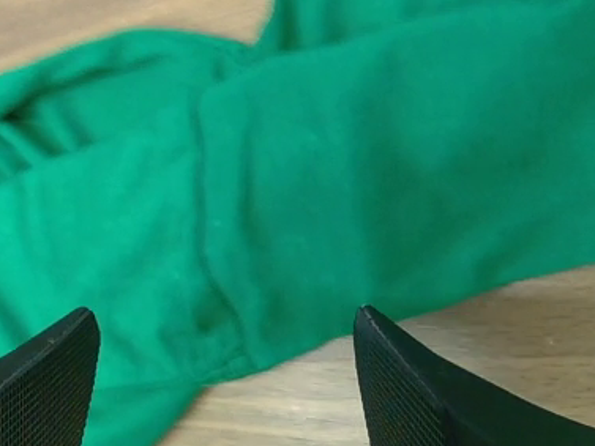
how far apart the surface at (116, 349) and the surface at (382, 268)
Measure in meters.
It's about 0.103 m.
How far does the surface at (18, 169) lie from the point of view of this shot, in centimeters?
Roughly 25.5 cm from the viewpoint.
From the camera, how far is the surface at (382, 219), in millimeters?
Maybe 181 mm.
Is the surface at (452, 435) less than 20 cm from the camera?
Yep
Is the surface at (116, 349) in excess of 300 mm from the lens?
Nope
